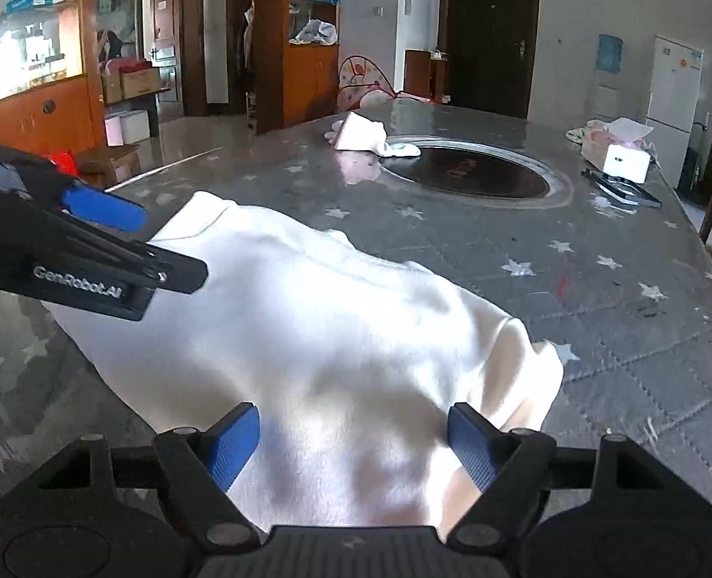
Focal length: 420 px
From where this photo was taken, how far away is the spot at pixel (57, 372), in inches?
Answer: About 7.6in from the camera.
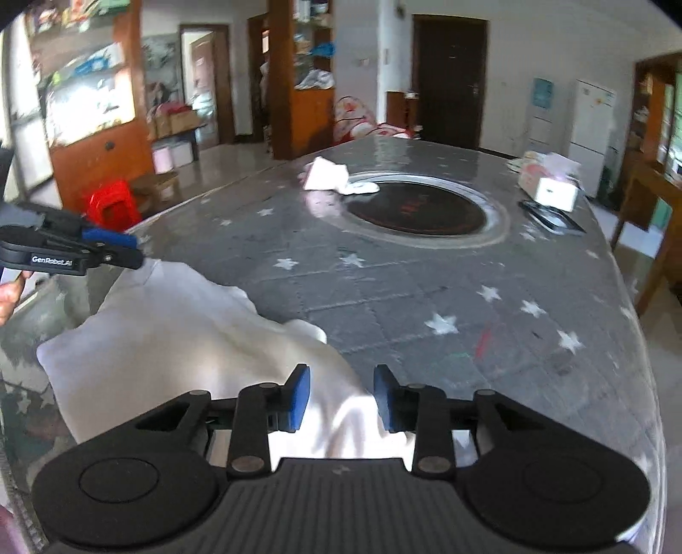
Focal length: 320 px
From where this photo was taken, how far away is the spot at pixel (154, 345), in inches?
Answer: About 6.9in from the camera.
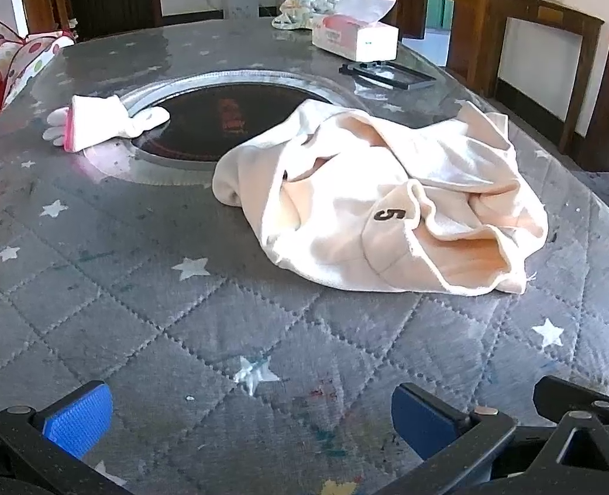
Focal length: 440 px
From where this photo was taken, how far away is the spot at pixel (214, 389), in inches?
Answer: About 7.9in from the camera.
